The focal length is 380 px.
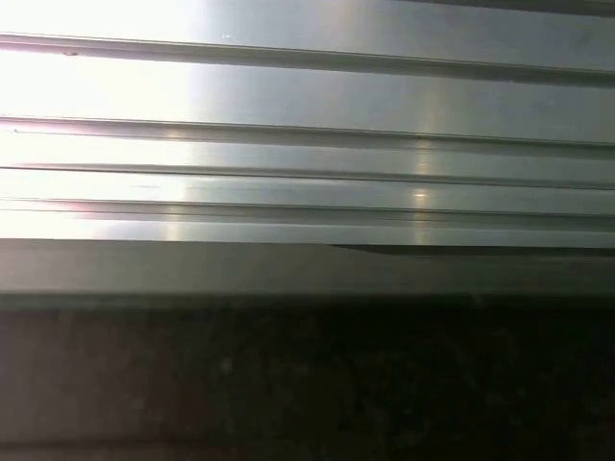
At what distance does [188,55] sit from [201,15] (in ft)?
0.066

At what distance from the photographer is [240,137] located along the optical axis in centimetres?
20.5

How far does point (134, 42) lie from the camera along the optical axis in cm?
18.9

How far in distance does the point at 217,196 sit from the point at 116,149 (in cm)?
5.8

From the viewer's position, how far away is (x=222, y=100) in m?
0.199

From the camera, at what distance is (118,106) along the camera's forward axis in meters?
0.194

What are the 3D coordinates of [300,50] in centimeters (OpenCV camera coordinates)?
(-0.3, -9.8, 19.7)

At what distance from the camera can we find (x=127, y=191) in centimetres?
20.8

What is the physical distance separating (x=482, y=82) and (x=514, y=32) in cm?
3.1

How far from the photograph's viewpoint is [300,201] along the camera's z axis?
0.218 m

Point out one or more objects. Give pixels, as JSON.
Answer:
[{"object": "plain grey band", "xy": [288, 274]}]

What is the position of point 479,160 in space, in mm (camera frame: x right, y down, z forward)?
(101, -45, 219)

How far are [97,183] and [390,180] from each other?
16.2cm

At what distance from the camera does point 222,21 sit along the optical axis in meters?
0.192

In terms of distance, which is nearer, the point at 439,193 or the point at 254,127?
the point at 254,127

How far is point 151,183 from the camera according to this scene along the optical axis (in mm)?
207
